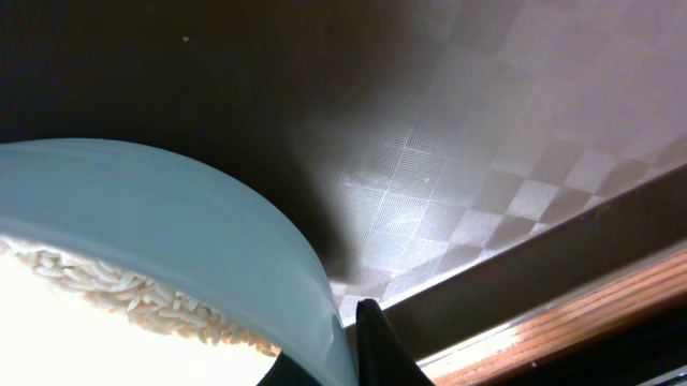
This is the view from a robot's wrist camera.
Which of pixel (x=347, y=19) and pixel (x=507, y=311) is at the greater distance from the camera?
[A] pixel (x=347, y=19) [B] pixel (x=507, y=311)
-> B
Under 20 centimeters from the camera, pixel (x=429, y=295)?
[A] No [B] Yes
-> B
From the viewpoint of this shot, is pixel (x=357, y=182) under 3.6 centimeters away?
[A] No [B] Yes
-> A
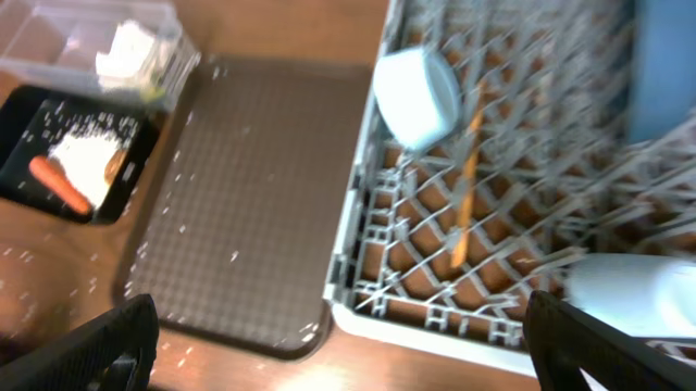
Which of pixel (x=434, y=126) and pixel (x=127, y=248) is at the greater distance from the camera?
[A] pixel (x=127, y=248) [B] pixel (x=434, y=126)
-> A
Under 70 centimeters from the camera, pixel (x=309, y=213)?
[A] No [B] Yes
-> B
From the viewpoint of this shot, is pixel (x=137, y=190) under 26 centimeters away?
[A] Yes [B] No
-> B
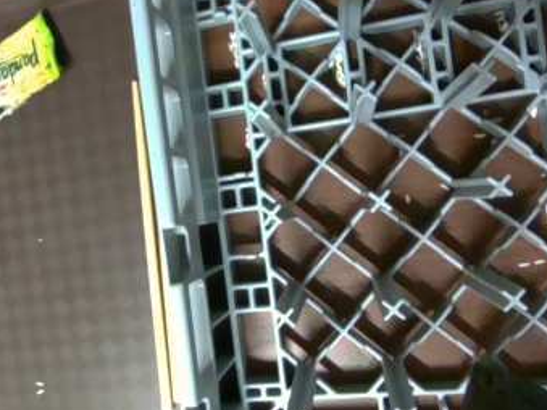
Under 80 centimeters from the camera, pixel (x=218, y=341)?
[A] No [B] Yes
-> B
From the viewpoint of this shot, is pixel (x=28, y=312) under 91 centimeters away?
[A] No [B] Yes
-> B
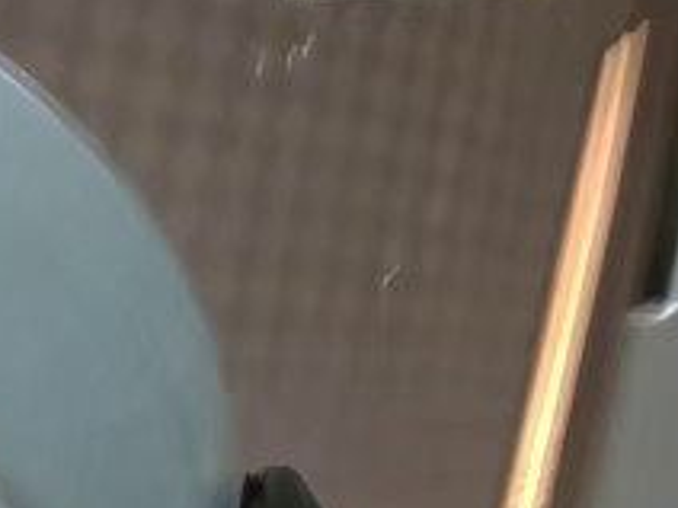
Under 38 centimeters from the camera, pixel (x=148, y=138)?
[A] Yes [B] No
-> A
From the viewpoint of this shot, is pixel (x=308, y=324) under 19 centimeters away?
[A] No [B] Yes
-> A
